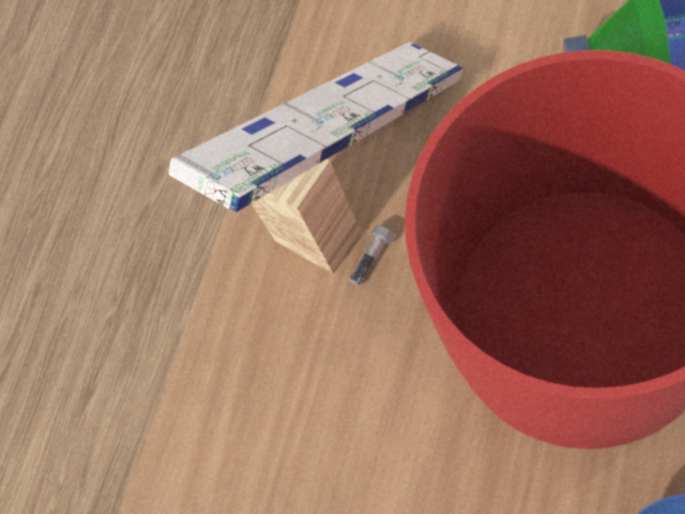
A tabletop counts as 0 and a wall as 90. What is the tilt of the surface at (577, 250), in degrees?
about 0 degrees

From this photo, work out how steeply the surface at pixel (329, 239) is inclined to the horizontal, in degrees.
about 90 degrees

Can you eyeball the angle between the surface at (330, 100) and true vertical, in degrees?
about 49 degrees

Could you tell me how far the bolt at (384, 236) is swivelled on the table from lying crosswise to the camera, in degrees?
about 59 degrees

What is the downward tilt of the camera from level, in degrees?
about 67 degrees

